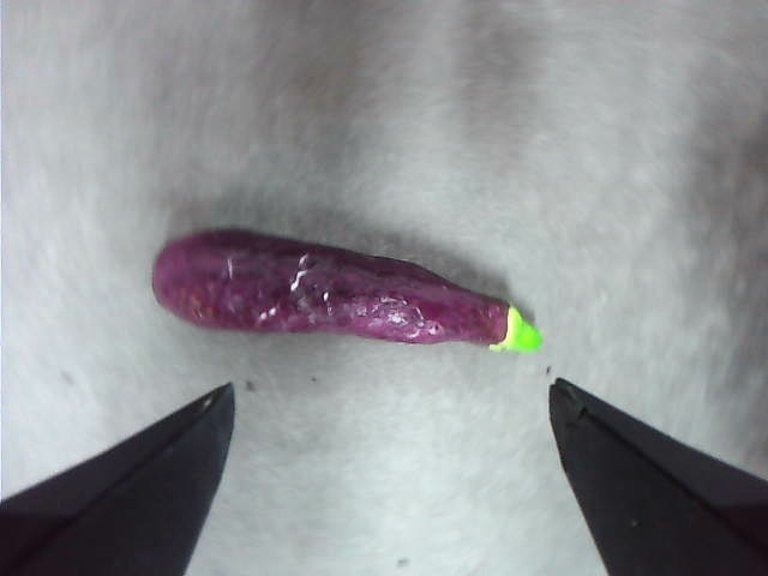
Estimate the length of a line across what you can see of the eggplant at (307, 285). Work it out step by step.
Physical size ≈ 14.7 cm
Opposite edges: (152, 273), (502, 300)
Size in the image = sqrt((502 - 152)^2 + (300 - 273)^2) = 351 px
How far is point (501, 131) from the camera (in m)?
0.254
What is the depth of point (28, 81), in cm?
21.1
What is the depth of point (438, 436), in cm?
27.2
